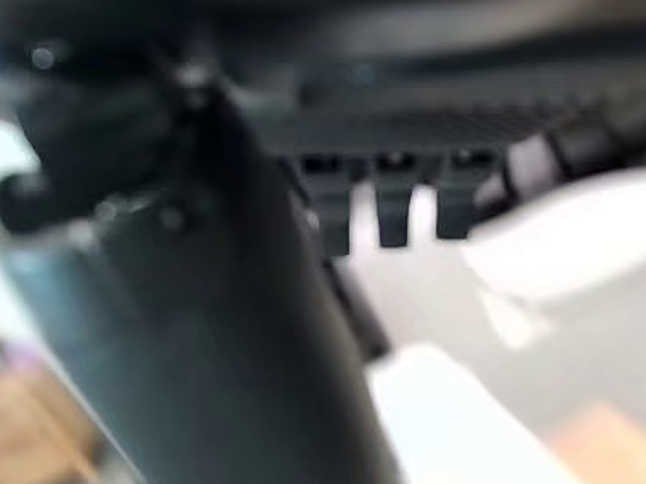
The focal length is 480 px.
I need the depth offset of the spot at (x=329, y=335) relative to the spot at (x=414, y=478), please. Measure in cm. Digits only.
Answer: -25.8
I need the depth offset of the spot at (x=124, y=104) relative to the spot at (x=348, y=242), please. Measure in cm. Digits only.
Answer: -9.3
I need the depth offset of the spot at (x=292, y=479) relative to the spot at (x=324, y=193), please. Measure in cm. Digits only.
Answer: -2.3
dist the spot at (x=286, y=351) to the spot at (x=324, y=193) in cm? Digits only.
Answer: 5.1
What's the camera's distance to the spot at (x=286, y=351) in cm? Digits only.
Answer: 7.0
